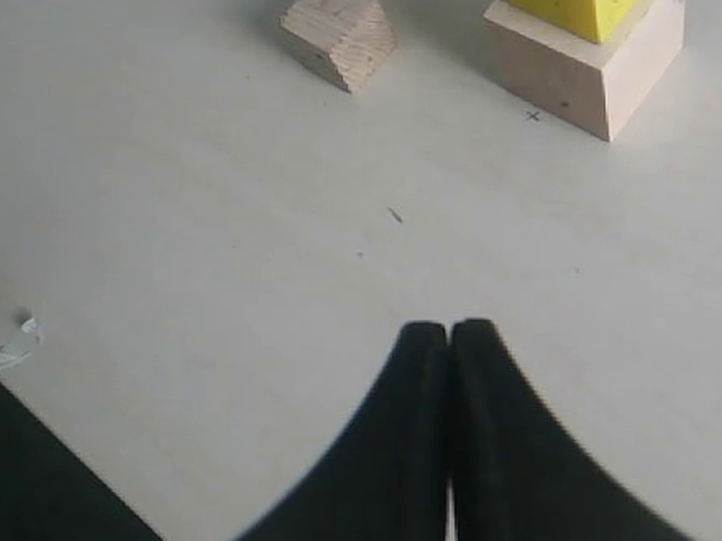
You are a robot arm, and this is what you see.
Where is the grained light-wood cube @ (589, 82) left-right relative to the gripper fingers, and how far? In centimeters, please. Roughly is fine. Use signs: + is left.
-8
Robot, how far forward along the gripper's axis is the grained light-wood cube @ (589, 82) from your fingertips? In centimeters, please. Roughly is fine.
32
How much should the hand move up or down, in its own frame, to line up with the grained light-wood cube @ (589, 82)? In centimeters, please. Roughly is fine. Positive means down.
4
